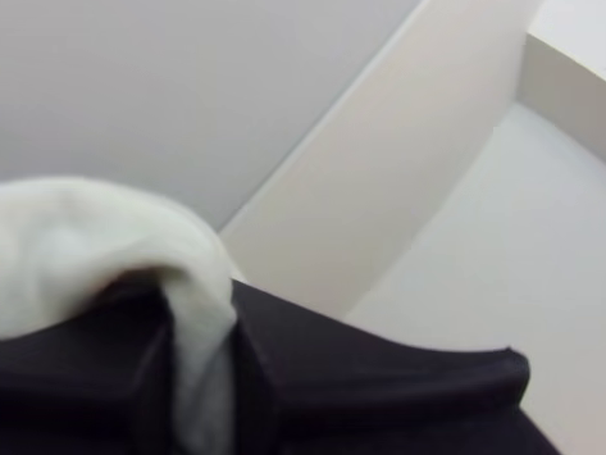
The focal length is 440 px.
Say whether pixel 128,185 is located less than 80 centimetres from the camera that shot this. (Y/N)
Y

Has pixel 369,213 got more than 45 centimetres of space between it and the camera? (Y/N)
Y

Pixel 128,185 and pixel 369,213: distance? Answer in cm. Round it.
62 centimetres

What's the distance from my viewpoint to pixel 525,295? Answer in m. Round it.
1.28 metres

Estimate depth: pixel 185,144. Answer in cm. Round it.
45 centimetres

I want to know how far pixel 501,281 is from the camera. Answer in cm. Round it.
132 centimetres

